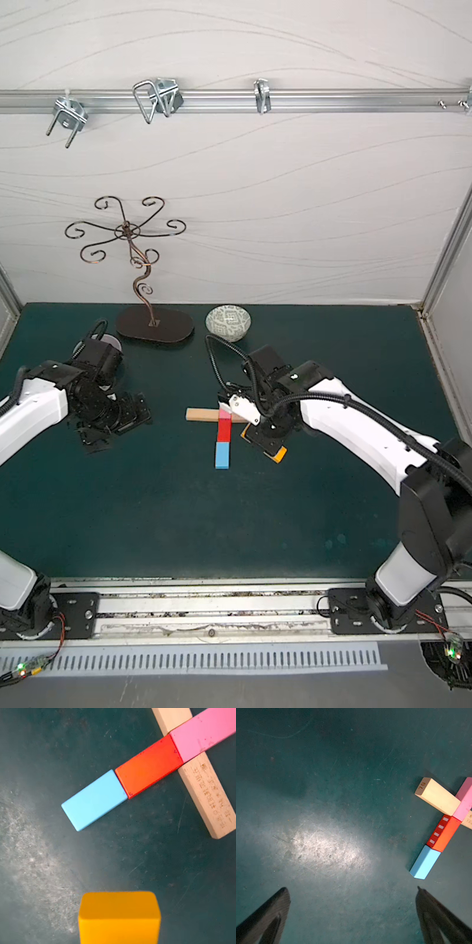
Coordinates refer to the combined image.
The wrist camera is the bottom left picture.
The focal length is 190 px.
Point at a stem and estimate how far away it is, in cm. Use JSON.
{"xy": [148, 765], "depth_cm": 17.9}
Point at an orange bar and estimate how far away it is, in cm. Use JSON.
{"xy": [119, 921], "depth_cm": 7.0}
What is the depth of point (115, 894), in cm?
8.0
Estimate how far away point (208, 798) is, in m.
0.183
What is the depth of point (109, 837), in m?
0.203
